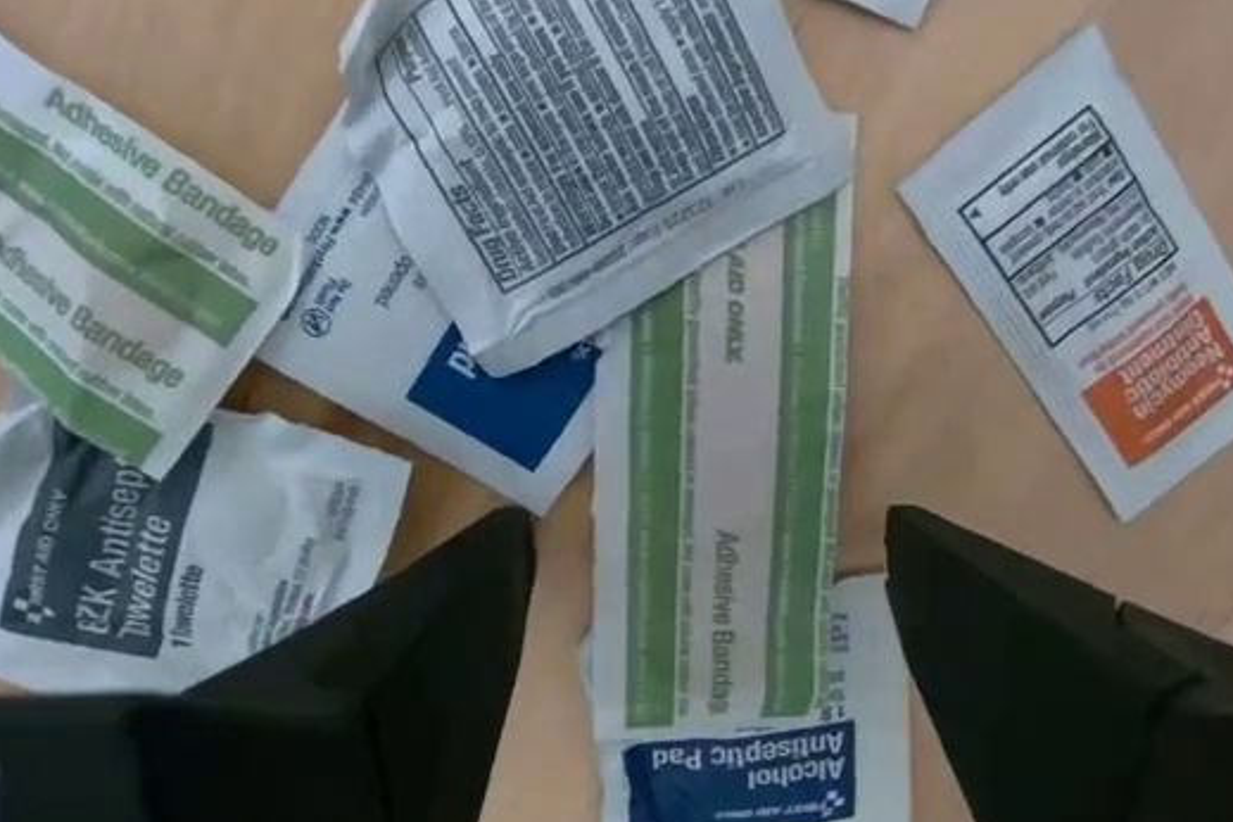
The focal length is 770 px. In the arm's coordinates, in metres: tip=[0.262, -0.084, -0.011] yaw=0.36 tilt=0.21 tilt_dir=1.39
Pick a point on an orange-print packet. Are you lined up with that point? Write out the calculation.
Orange-print packet: pixel (1051, 203)
Spot straight below the gripper: (714, 547)
Offset right in the image ≈ 0.045 m
Offset up in the image ≈ 0.047 m
Image right, in the arm's axes = (cos(yaw), sin(yaw)) = (cos(0.36), sin(0.36)) = (0.936, 0.352)
Image up, in the arm's axes = (-sin(yaw), cos(yaw)) = (-0.352, 0.936)
Move = offset right · image right + offset up · image up = 0.045 · (0.936, 0.352) + 0.047 · (-0.352, 0.936) = (0.026, 0.060) m
Target = tip + move = (0.262, -0.084) + (0.026, 0.060) = (0.288, -0.024) m
Distance to move = √(0.026² + 0.060²) = 0.065 m
Lined up (within 0.02 m)? 0.065 ≥ 0.02, so no
